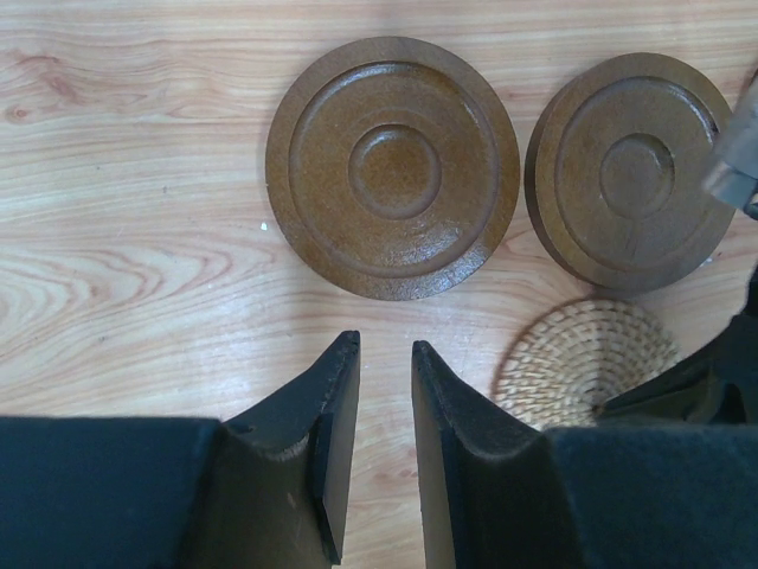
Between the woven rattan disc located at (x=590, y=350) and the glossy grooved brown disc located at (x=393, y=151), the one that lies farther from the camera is the woven rattan disc.
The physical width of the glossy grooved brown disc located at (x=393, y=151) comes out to 108 mm.
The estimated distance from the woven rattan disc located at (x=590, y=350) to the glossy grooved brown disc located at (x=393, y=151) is 139 mm.
